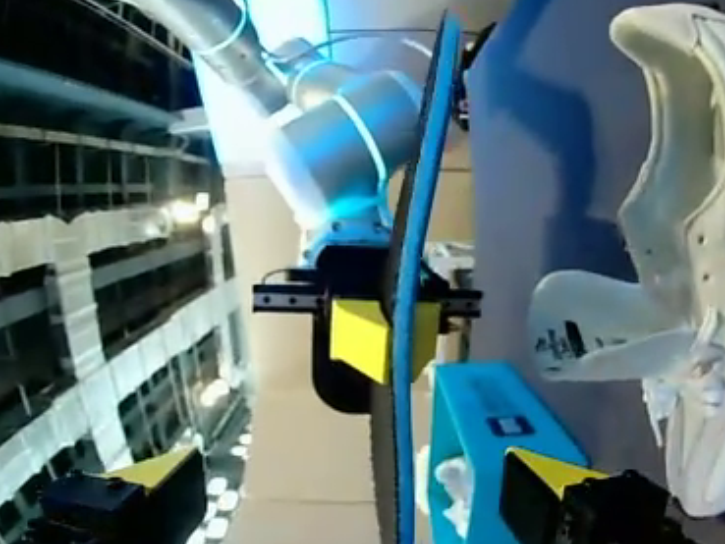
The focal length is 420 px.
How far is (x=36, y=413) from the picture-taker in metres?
3.40

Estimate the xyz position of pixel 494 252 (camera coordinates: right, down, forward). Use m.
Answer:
(0.272, -0.043, 0.830)

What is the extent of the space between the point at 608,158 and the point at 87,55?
603.4 centimetres

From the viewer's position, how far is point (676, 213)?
0.18m

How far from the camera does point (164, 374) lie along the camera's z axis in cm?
595.9

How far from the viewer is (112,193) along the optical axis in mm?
5192

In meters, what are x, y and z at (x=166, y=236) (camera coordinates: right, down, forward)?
(-3.171, -0.608, 6.197)

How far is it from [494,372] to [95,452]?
5470 mm

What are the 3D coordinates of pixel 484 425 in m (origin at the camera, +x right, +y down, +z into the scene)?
(0.159, 0.196, 0.496)

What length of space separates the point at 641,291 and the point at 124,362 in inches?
232.18

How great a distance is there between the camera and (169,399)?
6023mm

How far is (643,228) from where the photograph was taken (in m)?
0.18

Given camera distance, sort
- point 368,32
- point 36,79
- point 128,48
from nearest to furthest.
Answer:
point 368,32, point 36,79, point 128,48

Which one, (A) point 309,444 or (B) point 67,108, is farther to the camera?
(B) point 67,108

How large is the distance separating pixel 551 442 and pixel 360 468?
7.551ft

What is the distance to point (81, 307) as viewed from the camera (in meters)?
4.19

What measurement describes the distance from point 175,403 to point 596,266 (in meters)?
7.01

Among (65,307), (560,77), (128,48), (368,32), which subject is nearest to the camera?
(560,77)

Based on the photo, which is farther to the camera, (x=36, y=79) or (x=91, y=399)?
(x=91, y=399)

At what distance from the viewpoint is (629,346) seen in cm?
13.6

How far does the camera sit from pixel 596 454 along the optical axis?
1.210ft

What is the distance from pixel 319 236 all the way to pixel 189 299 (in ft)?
22.58

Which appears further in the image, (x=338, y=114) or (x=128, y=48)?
(x=128, y=48)
